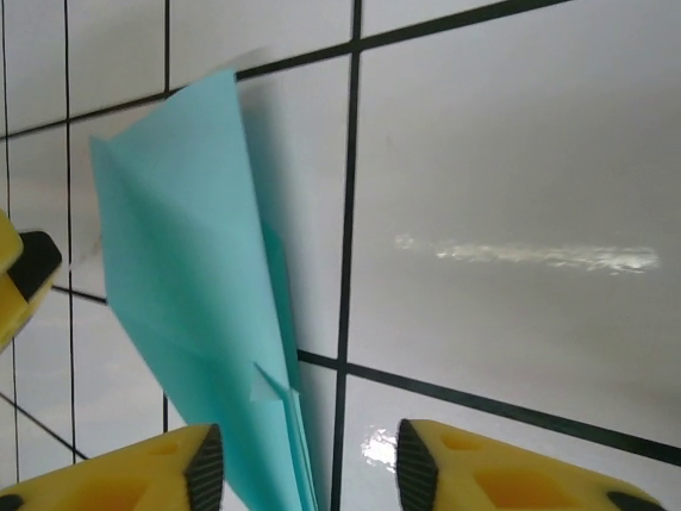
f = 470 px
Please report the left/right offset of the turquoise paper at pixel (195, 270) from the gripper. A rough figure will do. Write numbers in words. left by four centimetres
